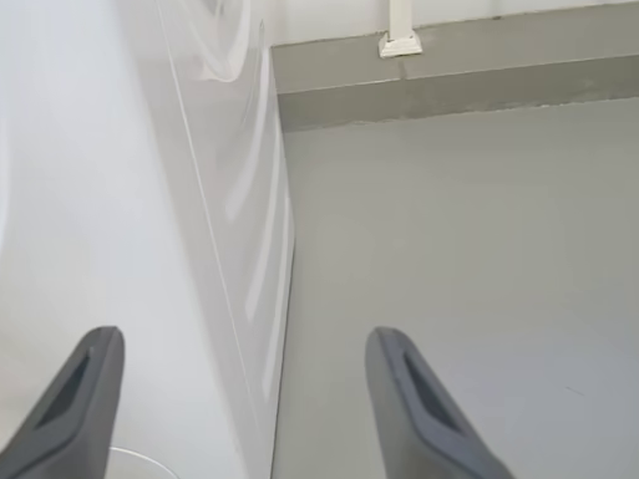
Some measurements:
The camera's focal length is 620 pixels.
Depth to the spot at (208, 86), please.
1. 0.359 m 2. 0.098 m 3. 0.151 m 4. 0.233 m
1.
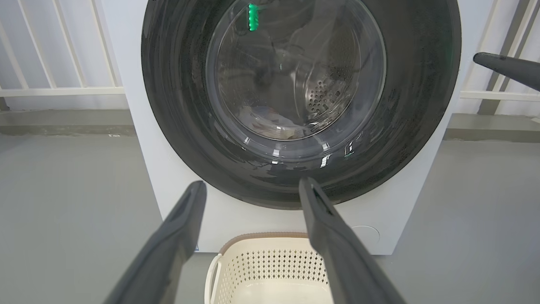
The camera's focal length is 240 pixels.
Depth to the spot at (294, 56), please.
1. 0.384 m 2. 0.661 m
1.
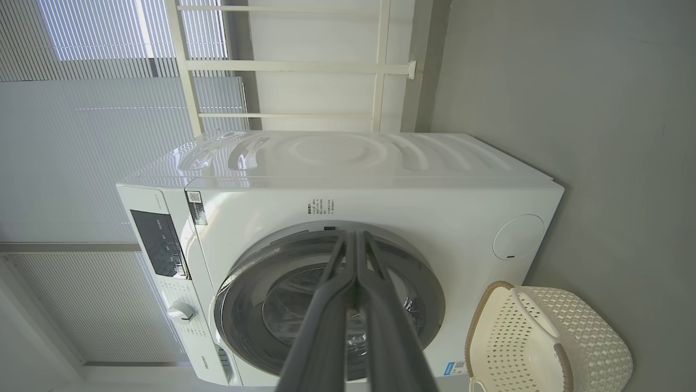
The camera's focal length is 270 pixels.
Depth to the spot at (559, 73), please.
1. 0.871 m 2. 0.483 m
2.
